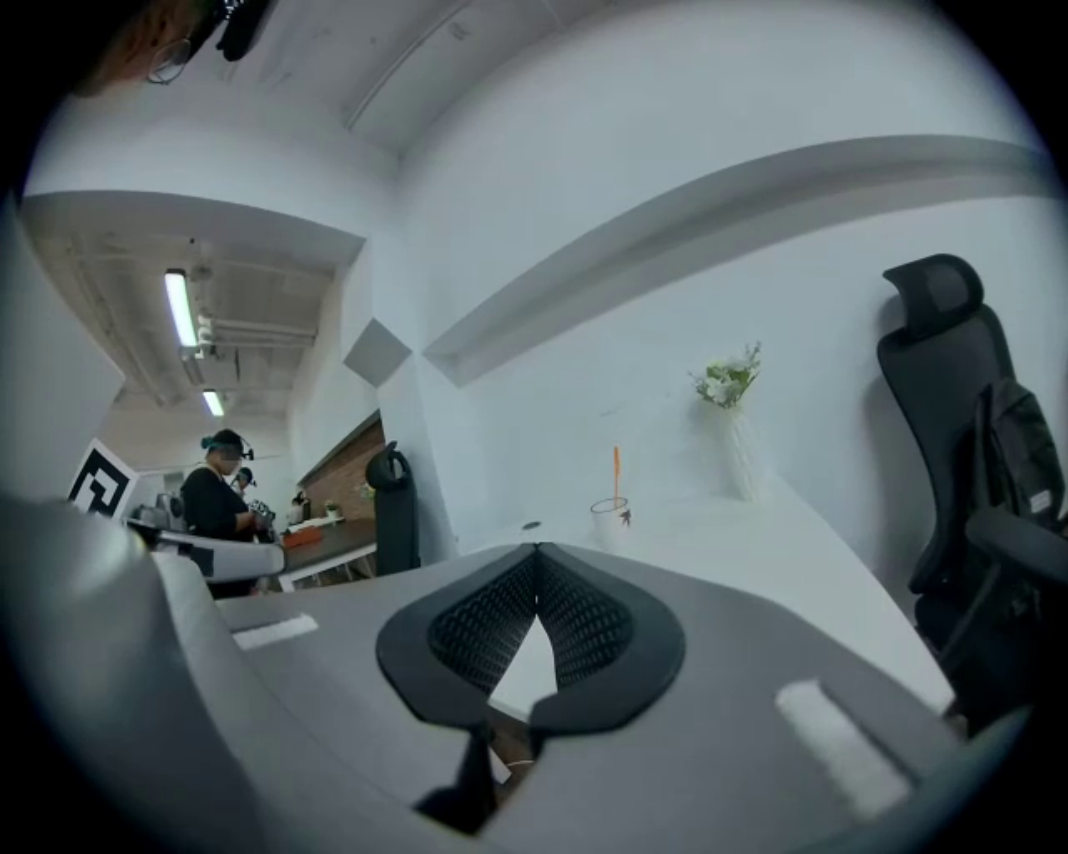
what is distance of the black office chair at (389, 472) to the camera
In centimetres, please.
78.1
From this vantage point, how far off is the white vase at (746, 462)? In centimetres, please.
43.0
